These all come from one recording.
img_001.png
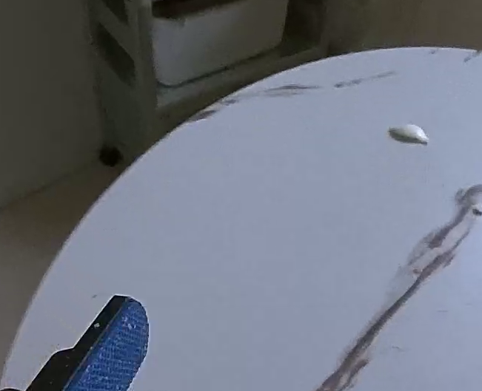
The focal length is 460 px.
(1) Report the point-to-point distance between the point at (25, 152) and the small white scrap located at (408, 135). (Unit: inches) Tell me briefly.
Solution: Close to 37.3 inches.
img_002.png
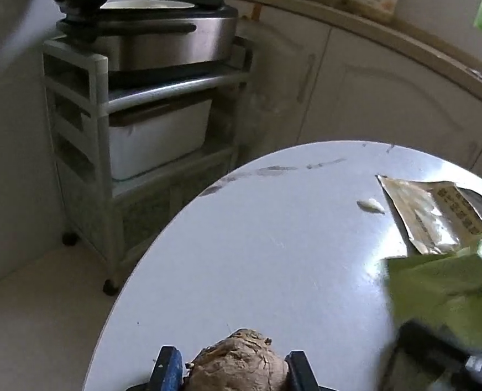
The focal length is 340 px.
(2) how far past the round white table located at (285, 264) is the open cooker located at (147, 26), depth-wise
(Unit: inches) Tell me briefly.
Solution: Looks like 15.0 inches.
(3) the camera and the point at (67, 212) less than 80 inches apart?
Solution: yes
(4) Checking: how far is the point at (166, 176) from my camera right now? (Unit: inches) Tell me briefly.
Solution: 31.6 inches, roughly.
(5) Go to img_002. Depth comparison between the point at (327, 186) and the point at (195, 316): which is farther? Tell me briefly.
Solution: That's the point at (327, 186).
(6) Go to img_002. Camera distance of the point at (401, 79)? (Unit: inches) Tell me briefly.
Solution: 26.6 inches or so.
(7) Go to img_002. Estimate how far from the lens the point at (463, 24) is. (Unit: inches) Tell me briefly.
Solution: 36.1 inches.
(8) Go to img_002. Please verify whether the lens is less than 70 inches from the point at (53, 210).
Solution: yes
